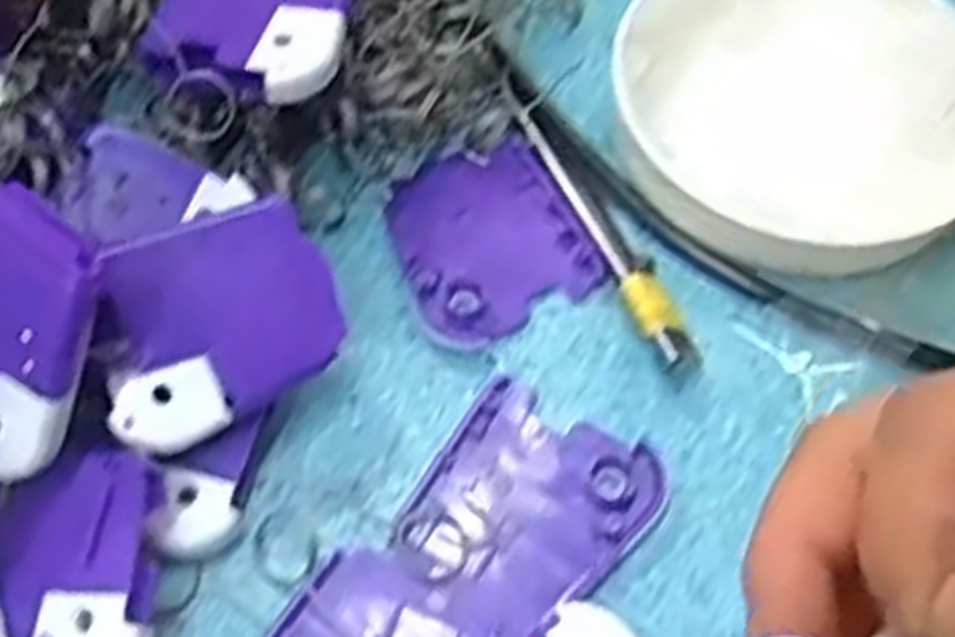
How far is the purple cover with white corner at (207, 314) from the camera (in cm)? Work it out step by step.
Edge pixels: (106, 372), (336, 288)
Actual size ≈ 6.1 cm
Apparent size = √((336 - 106)² + (372 - 288)²) = 245 px
Focal length ≈ 1220 px
Distance from the camera = focal length × actual size / apparent size = 1220 × 6.1 / 245 = 30.4 cm
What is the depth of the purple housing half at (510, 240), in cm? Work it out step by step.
Edge pixels: (437, 160), (521, 328)
Actual size ≈ 5.4 cm
Apparent size = √((521 - 437)² + (328 - 160)²) = 188 px
Distance from the camera = focal length × actual size / apparent size = 1220 × 5.4 / 188 = 35.0 cm
